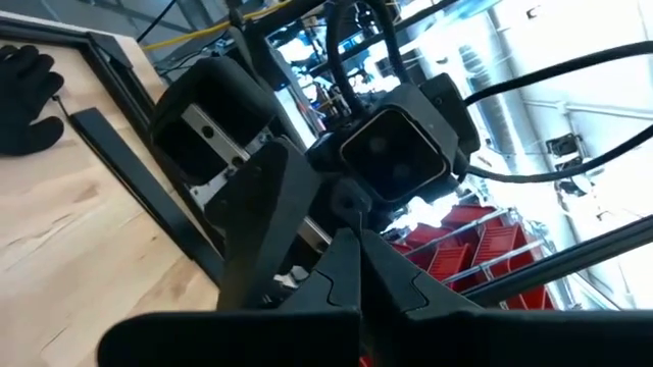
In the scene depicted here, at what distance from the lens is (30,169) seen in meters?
0.368

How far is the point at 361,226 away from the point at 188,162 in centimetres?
9.7

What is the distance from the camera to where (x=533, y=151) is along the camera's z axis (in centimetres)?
364.4

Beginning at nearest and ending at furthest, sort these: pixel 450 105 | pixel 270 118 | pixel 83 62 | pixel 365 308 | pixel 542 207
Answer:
pixel 365 308, pixel 270 118, pixel 450 105, pixel 83 62, pixel 542 207

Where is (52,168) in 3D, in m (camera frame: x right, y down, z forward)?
(-0.332, -0.022, 0.392)

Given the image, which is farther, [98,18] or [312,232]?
[98,18]

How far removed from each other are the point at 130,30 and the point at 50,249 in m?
2.363

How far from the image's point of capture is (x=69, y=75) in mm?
477

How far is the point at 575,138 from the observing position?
3.204 meters

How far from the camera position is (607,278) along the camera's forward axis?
3.331 metres

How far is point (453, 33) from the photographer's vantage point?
12.536ft

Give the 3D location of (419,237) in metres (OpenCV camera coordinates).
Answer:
(0.706, 0.391, 2.575)

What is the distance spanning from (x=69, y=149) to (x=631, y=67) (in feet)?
10.868

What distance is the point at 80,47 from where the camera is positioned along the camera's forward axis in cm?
51.5

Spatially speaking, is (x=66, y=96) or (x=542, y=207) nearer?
(x=66, y=96)

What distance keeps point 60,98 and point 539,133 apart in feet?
13.805

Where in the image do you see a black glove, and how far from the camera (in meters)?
(26, 86), 0.389 meters

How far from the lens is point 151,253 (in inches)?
18.57
